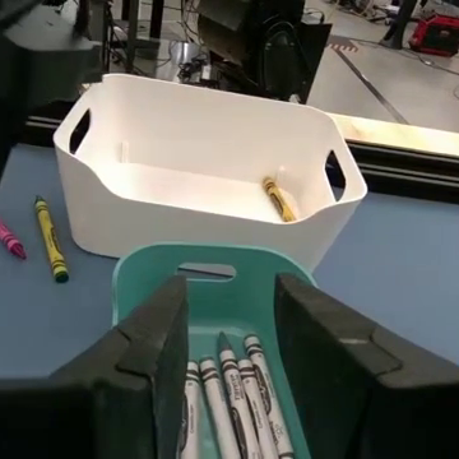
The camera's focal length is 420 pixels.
1. How far does the arm still need to advance before the fingertips are even with the teal tray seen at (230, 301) (centimetres)? No need to be exact.
~12 cm
2. If I wanted my jaws lined up with the yellow crayon seen at (42, 209), how far would I slide sideways (centimetres)? No need to be exact.
left 12 cm
3. what correction lines the end effector up with the teal tray? horizontal and vertical
Give it in centimetres. No need to be exact.
right 1 cm, down 7 cm
4. What advance is still needed to bring the fingertips level with the yellow crayon seen at (42, 209) (centimetres)? No need to be exact.
~20 cm
